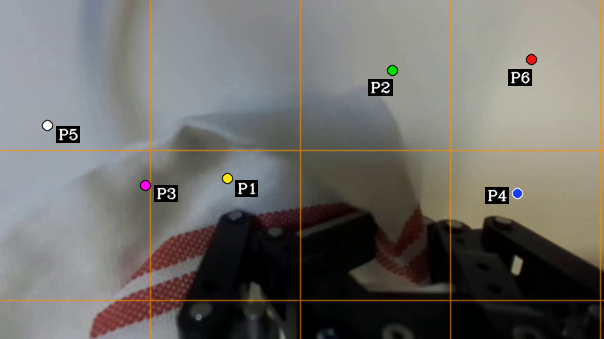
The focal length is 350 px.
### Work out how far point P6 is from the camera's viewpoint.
183 mm.

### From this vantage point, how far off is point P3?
137 mm.

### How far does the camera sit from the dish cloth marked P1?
143 mm.

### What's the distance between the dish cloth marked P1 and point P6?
170 mm.

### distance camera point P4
207 mm.

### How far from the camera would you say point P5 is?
118 mm.

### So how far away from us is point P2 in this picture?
154 mm.

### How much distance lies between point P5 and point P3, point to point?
38 mm.

